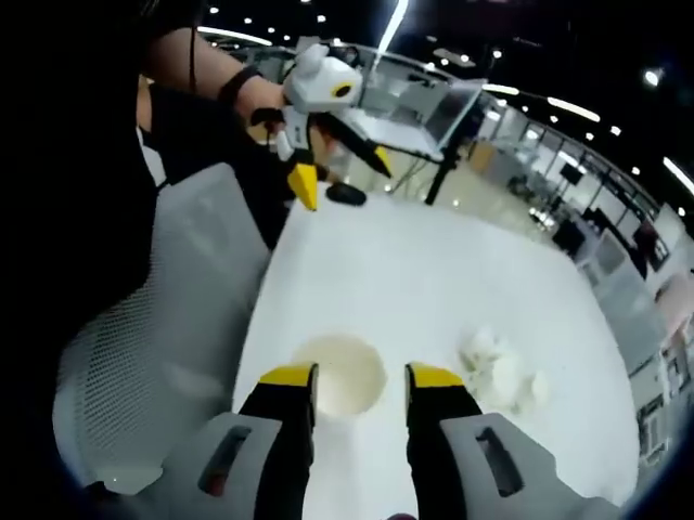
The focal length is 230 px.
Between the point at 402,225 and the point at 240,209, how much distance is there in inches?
13.80

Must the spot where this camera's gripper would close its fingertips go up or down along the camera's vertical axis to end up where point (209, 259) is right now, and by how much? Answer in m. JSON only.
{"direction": "up", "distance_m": 0.061}

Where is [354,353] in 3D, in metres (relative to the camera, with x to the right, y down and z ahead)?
(-0.003, 0.069, 0.169)

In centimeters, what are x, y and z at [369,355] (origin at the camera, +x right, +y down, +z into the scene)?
(0.8, 7.2, 17.0)

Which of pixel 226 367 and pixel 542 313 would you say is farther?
pixel 542 313

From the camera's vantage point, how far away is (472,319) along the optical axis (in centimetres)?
36.2

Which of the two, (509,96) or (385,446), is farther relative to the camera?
(509,96)

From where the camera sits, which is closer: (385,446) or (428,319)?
(385,446)

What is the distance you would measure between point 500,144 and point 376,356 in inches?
224.46

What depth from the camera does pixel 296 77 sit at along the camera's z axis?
193 mm

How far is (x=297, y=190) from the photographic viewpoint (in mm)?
219

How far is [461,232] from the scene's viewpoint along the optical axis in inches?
22.48

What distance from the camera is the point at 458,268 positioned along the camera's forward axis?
1.492 feet

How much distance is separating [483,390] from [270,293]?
300 mm

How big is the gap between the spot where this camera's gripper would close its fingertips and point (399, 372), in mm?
169

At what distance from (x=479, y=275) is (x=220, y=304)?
486mm

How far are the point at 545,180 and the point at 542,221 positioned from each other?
3.441 feet

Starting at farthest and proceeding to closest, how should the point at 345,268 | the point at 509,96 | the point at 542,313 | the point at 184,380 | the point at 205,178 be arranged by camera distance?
the point at 509,96 > the point at 542,313 > the point at 345,268 > the point at 205,178 > the point at 184,380

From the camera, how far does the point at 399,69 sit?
408.3 centimetres

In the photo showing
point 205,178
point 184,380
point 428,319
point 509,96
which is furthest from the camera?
point 509,96

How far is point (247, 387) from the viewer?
8.19 inches

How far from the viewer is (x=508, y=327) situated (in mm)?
365

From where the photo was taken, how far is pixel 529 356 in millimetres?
324

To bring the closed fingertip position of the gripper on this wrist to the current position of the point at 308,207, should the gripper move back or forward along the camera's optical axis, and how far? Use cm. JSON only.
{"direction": "forward", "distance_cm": 9.3}

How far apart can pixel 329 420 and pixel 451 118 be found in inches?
25.76

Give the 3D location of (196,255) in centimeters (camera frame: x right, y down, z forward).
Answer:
(-18.2, -1.0, 21.4)

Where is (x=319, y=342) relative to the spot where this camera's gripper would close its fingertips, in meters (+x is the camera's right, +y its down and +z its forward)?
(-0.043, 0.008, 0.048)
